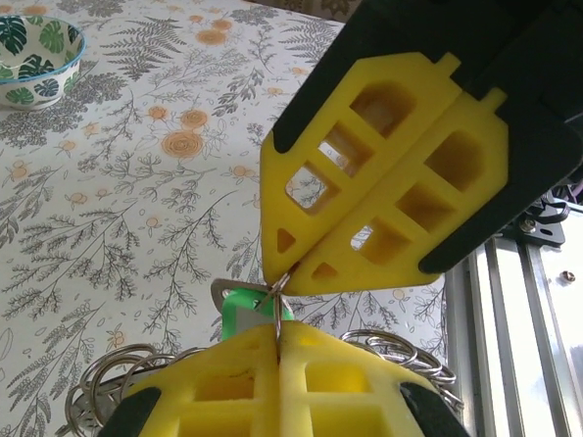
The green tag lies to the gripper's left.
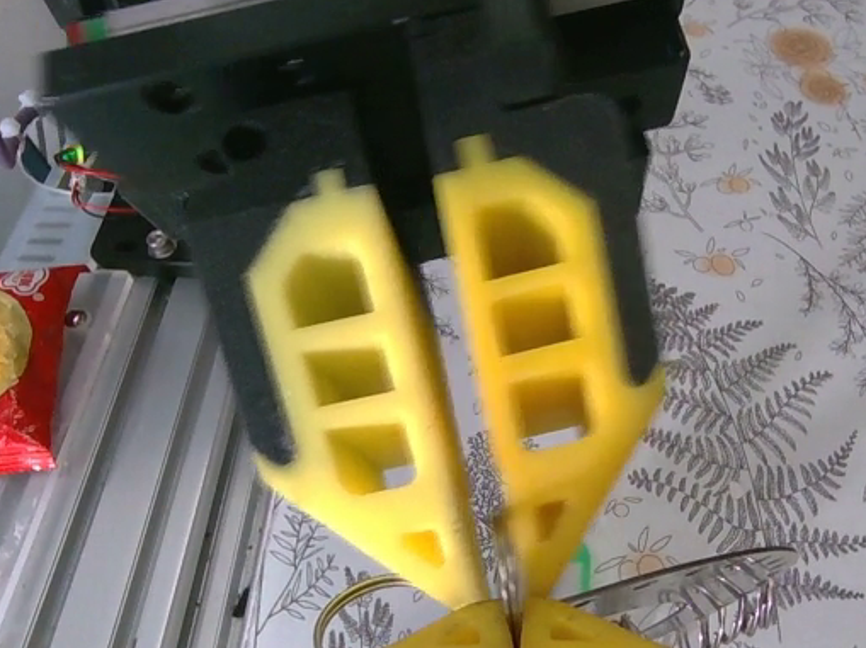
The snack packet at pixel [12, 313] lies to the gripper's left.
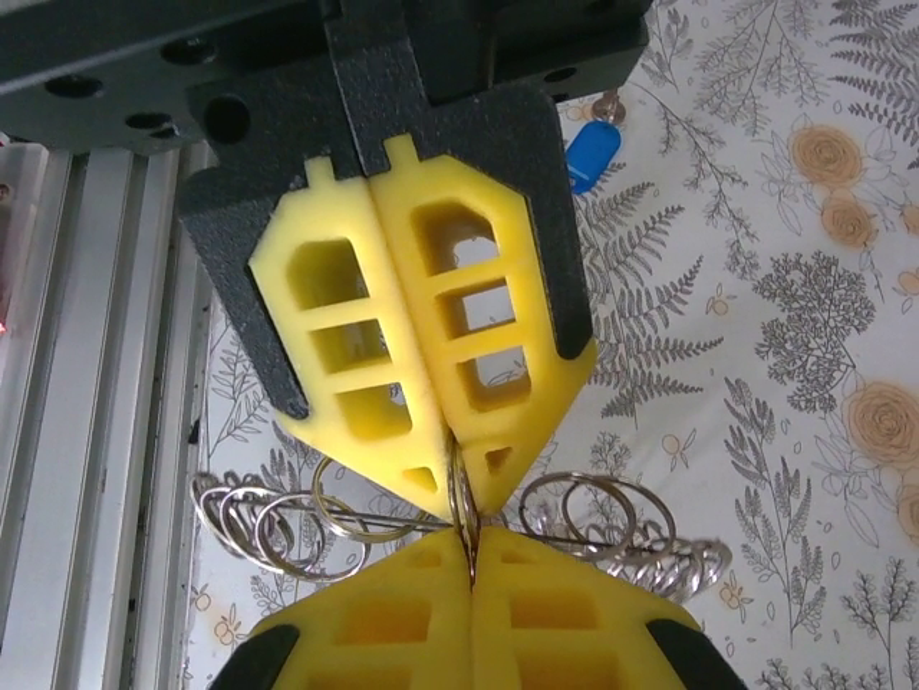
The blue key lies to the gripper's right.
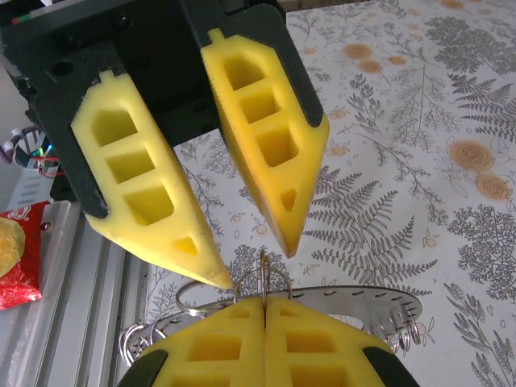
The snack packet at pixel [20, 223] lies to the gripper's left.
